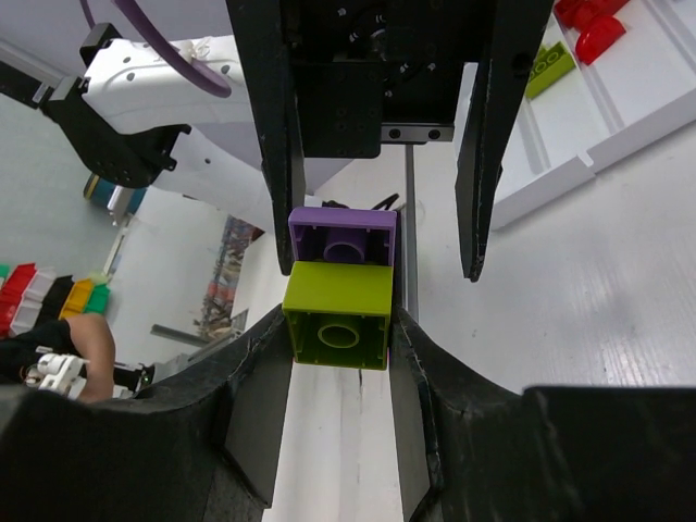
Operator: What is the longest dimension of the purple lego at (351,236)?
A) 5 cm
B) 2 cm
C) 3 cm
Robot: C
Operator: will need to grip the red lego at (605,29), how wide is it
A) 2 cm
B) 3 cm
Robot: B
Operator: How far from the camera would you say the lime green lego at (337,303) is?
A) 32 cm
B) 12 cm
C) 20 cm
Robot: B
Operator: Compare the depth of the red lego at (605,29) and the purple lego at (351,236); which is closer to the camera?
A) the red lego
B) the purple lego
Robot: B
